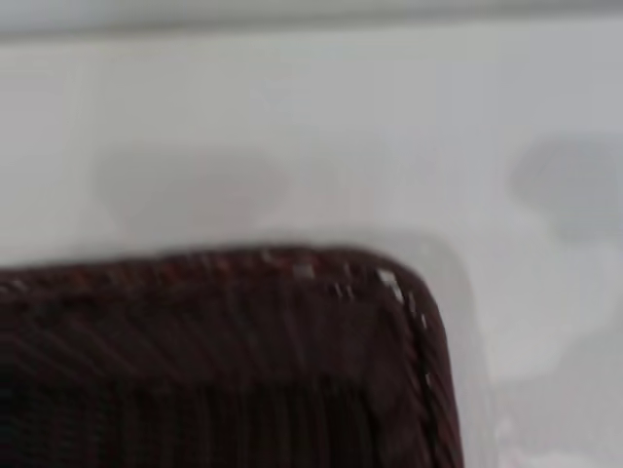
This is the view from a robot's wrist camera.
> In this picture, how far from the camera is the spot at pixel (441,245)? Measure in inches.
Depth: 12.1 in.
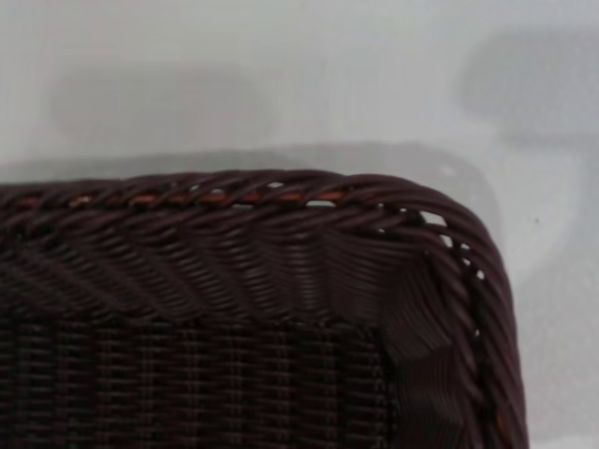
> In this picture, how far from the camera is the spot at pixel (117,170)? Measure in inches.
Depth: 10.9 in.
